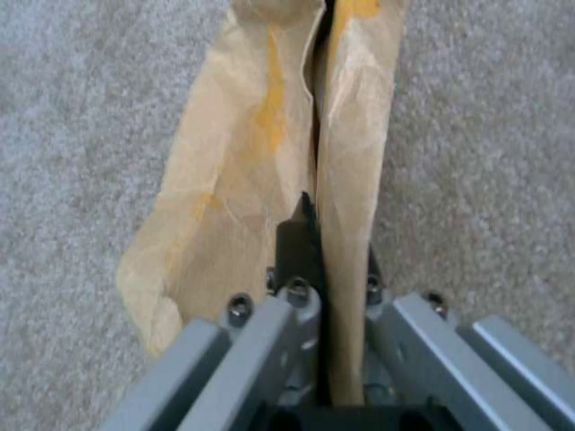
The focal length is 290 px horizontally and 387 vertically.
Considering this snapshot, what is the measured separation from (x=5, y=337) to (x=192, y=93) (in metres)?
0.147

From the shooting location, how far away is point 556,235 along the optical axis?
11.4cm

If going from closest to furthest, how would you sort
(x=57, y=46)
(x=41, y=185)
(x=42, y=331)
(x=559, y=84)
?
(x=559, y=84), (x=42, y=331), (x=41, y=185), (x=57, y=46)

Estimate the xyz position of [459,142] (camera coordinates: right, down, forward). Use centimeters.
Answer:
(7.8, -2.5, 13.2)

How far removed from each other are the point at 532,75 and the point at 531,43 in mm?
13

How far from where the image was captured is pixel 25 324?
0.527ft

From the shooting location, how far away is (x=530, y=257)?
4.52 inches

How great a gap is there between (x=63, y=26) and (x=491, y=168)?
0.286m

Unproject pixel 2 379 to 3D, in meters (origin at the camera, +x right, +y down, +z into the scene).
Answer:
(-0.153, 0.066, 0.156)

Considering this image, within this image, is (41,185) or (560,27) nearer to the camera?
(560,27)

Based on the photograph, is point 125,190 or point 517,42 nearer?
point 517,42

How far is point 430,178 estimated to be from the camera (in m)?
0.131

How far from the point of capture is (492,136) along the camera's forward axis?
12.9cm

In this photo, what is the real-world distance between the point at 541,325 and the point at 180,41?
0.704 ft

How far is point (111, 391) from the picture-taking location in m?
0.140

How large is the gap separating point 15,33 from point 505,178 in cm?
33.5

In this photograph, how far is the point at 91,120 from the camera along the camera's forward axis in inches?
7.33

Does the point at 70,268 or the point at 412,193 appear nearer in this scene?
the point at 412,193

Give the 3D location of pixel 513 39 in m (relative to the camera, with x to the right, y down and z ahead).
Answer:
(0.106, -0.062, 0.136)

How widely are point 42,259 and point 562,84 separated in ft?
0.901

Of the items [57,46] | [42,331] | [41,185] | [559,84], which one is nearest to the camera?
[559,84]

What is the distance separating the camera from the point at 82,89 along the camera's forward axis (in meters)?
0.195

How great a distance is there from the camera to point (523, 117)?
0.127 m
